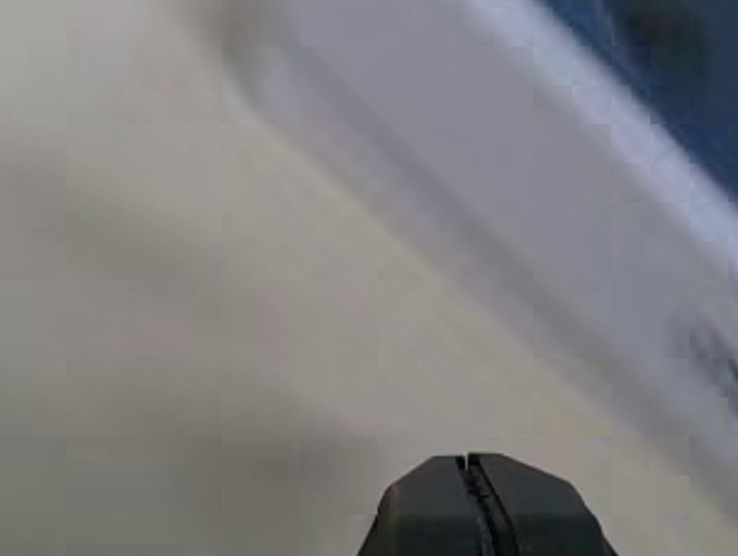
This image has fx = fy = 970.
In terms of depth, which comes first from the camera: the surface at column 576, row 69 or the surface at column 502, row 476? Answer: surface at column 502, row 476
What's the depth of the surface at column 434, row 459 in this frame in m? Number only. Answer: 0.092
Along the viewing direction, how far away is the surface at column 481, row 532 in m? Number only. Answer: 0.073
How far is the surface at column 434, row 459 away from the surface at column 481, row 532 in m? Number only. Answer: 0.019
